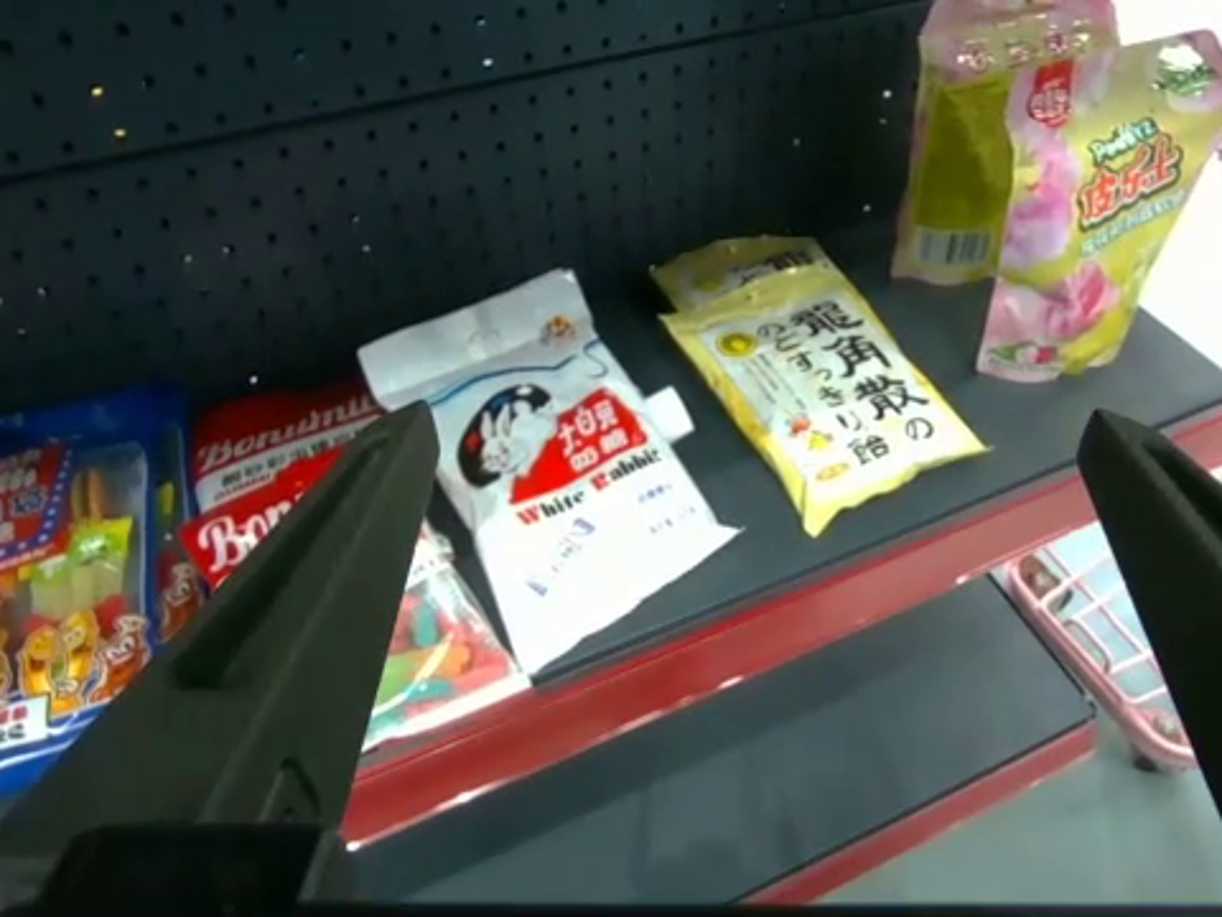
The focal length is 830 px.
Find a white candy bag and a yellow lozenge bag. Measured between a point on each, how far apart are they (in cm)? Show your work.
White candy bag: pixel (581, 505), depth ≈ 45.1 cm
Yellow lozenge bag: pixel (846, 419), depth ≈ 50.7 cm
Difference across the image ≈ 16.1 cm
Depth difference = 50.7 - 45.1 = 5.6 cm
Distance = √(difference across the image² + depth difference²) = √(16.1² + 5.6²) = 17.0 cm
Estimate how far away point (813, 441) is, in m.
0.494
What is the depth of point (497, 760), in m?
0.424
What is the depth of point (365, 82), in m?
0.460
